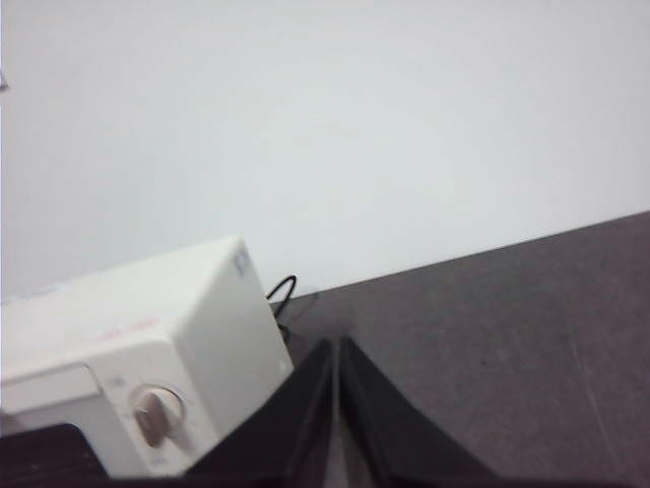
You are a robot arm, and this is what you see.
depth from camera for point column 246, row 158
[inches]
Approximately 28.9 in.
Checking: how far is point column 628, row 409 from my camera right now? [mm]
Approximately 387 mm.
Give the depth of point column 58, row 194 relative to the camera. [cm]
Approximately 76.9 cm.
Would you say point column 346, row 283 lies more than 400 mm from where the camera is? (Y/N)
Y.
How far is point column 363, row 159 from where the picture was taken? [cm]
Approximately 72.6 cm.
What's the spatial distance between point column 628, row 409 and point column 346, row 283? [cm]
Approximately 47.3 cm.
